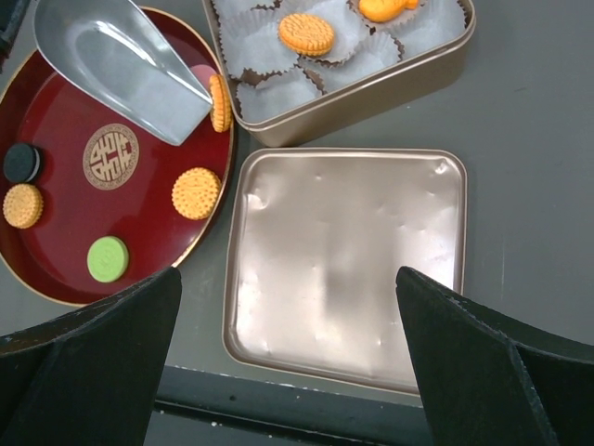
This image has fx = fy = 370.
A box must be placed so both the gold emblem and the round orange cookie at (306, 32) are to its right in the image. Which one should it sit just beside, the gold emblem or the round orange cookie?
The gold emblem.
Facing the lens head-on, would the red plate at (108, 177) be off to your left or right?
Right.
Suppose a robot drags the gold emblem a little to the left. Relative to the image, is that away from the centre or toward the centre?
Away from the centre.
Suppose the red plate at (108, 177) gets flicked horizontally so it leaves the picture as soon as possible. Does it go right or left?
Left.
